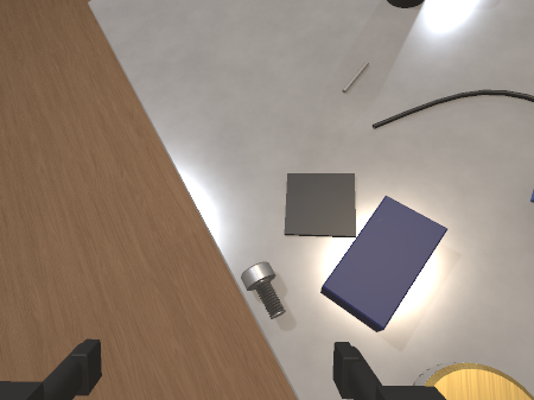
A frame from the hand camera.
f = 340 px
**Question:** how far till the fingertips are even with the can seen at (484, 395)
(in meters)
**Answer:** 0.079 meters

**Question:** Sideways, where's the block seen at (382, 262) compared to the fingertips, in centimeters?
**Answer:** right by 13.1 centimeters

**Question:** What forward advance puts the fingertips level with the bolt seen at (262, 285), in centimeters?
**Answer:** 15.6 centimeters

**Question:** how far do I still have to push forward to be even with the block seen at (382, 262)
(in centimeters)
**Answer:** 13.7 centimeters

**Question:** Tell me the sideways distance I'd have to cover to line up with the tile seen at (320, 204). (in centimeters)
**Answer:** right by 9.3 centimeters

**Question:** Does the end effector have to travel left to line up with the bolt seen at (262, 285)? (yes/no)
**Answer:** no

